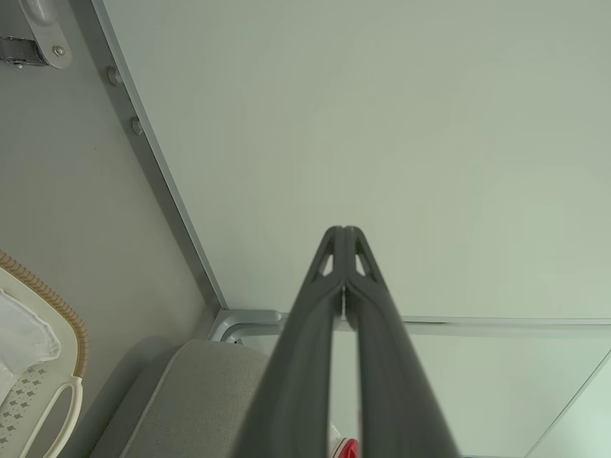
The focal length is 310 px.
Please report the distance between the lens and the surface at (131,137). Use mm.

Maybe 698 millimeters.

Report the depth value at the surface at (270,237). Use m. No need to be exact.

Estimated at 0.76 meters.

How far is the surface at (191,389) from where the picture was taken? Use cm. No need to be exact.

60 centimeters, roughly.

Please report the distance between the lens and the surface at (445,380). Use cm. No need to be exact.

Its depth is about 100 centimeters.

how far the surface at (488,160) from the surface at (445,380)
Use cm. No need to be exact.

Best guess: 79 centimeters.

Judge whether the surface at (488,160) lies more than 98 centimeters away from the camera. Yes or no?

no

